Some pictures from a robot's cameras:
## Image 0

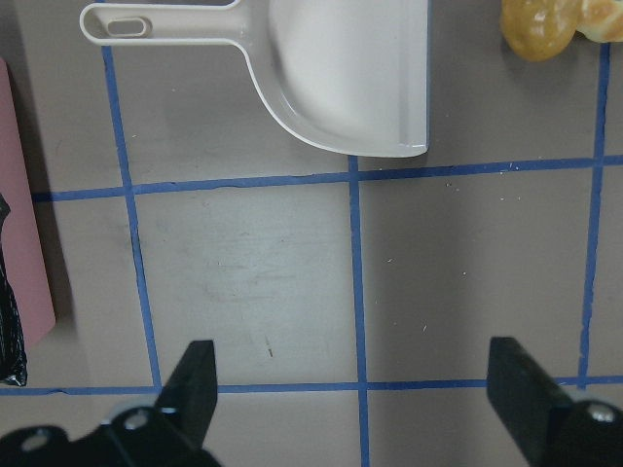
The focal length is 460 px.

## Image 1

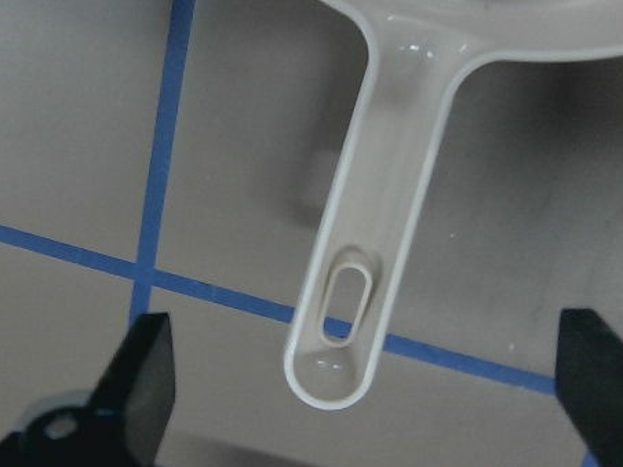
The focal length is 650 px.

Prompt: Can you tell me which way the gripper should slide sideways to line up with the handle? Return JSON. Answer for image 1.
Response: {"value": "right"}

